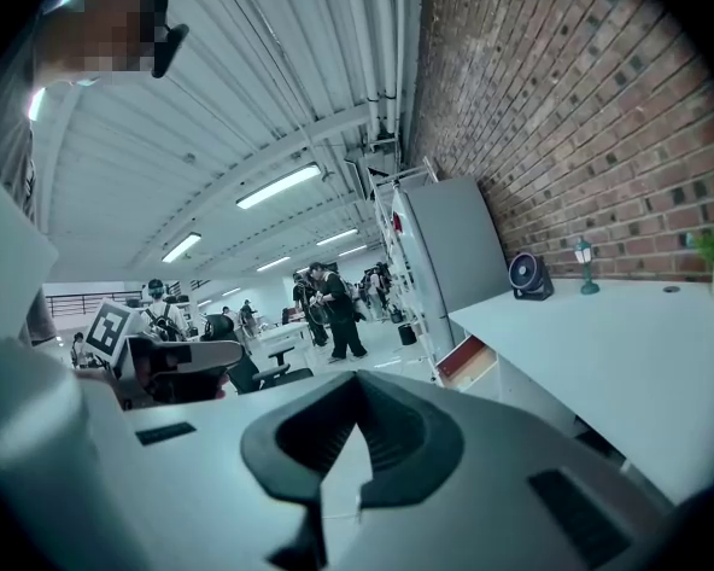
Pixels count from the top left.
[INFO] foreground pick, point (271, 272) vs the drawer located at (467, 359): The drawer located at (467, 359).
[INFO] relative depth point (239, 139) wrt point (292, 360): -0.96 meters.
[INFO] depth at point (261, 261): 3.85 meters.
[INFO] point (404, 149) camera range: 2.05 meters.
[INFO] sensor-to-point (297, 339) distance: 1.98 meters.
